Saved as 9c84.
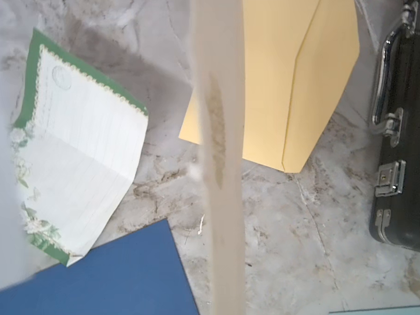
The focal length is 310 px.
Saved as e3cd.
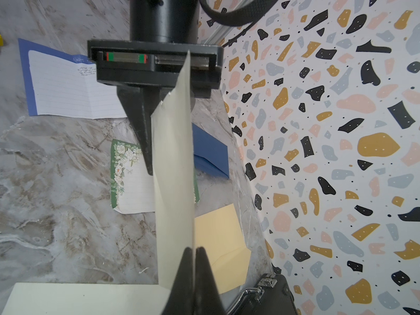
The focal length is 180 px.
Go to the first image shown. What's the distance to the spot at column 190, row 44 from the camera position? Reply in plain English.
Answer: Depth: 331 mm.
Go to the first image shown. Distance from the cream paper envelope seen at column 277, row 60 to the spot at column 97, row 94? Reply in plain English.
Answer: The distance is about 176 mm.
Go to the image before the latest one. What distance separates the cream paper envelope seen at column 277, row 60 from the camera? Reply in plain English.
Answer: Its depth is about 323 mm.
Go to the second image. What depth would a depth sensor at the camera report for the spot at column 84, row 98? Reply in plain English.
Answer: Close to 295 mm.
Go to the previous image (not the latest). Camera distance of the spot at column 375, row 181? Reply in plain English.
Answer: Approximately 300 mm.
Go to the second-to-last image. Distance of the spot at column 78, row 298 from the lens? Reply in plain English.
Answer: Depth: 291 mm.
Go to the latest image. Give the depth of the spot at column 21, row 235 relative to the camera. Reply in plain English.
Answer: Approximately 189 mm.
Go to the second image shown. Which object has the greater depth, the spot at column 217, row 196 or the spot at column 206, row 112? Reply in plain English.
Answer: The spot at column 206, row 112, by depth.
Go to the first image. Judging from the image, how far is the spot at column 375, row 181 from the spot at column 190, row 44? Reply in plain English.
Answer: ~229 mm
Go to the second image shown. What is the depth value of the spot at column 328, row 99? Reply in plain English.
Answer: That's 497 mm.
